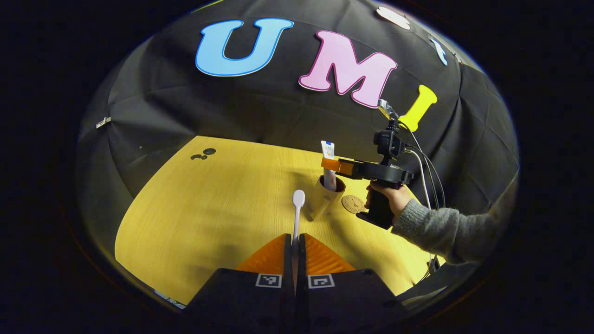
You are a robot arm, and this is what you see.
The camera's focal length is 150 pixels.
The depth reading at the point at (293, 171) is 20.8 inches.
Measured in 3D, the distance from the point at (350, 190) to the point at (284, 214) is 10.5 inches.
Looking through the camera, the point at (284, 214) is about 14.2 inches away.
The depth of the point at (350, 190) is 19.8 inches.
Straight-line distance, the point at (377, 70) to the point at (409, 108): 10.2 inches.
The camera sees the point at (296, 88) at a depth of 17.5 inches.
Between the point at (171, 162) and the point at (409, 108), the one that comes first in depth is the point at (171, 162).
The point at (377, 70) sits 14.6 inches from the camera.
